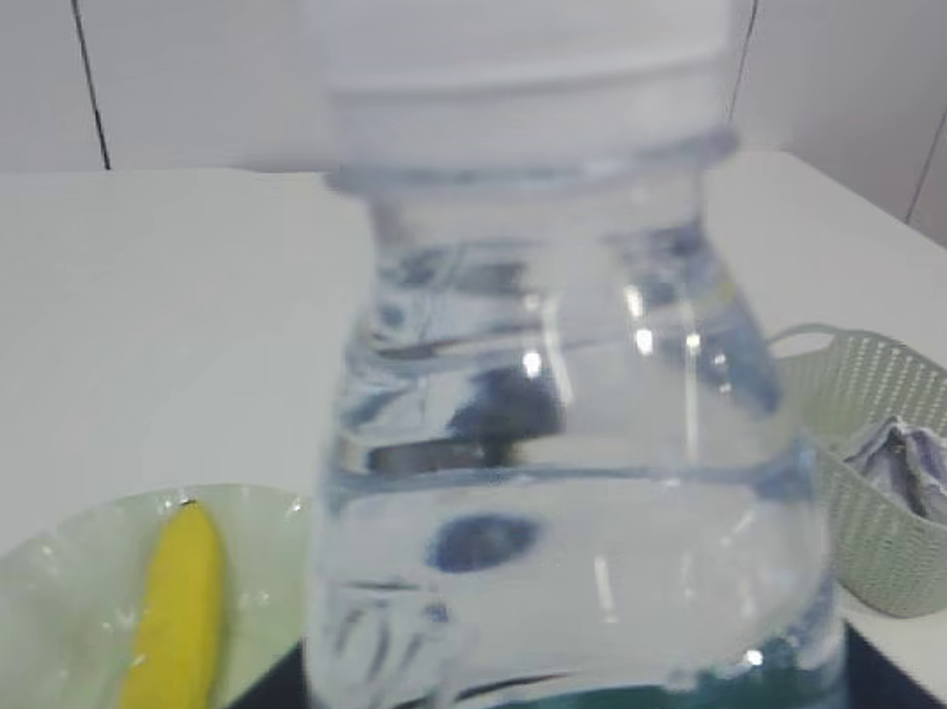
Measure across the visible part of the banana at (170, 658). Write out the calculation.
True span ≈ 4.1 cm
Opposite edges: (132, 644), (215, 676)
Span in the image = √((215 - 132)² + (676 - 644)²) = 89 px
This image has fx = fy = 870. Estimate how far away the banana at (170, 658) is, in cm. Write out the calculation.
Distance from the camera = focal length × true span / span in the image = 870 × 4.1 / 89 = 40.1 cm
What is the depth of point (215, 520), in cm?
49.6
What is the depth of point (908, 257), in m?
1.032
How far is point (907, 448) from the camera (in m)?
0.596
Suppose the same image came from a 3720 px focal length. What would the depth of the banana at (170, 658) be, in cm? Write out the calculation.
Distance from the camera = focal length × true span / span in the image = 3720 × 4.1 / 89 = 171.4 cm
